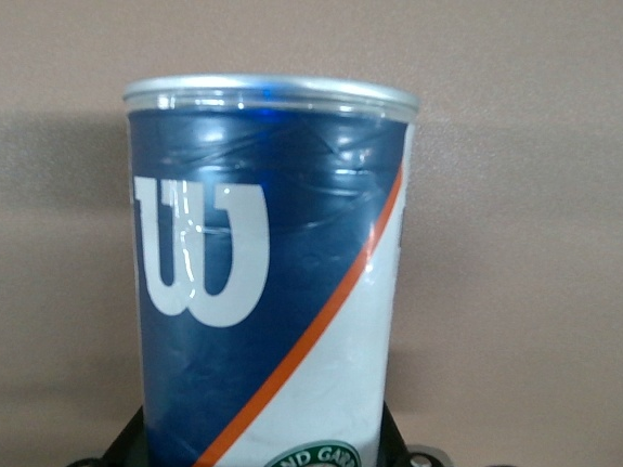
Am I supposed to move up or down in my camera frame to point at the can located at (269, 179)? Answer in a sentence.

For the fingers to point right at the can located at (269, 179), the wrist-cam view says move up.

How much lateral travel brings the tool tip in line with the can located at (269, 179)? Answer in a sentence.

Compared with the fingertips, the can located at (269, 179) sits off to the side by 0.006 meters right.

